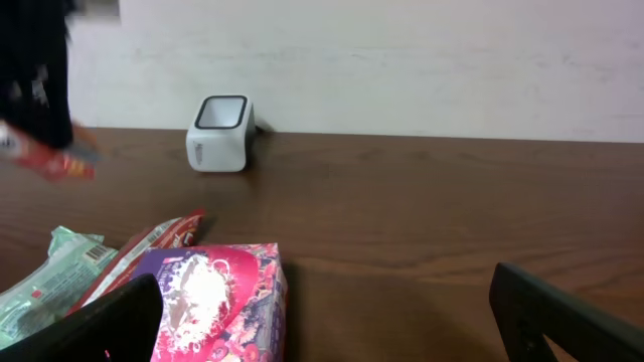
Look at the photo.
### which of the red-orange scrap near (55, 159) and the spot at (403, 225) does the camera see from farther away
the spot at (403, 225)

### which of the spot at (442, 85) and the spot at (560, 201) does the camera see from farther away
the spot at (442, 85)

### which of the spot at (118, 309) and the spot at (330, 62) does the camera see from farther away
the spot at (330, 62)

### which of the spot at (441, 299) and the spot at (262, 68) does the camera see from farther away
the spot at (262, 68)

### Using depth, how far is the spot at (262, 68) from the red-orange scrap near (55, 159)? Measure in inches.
roughly 15.5 in

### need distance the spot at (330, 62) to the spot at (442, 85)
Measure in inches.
roughly 7.5 in

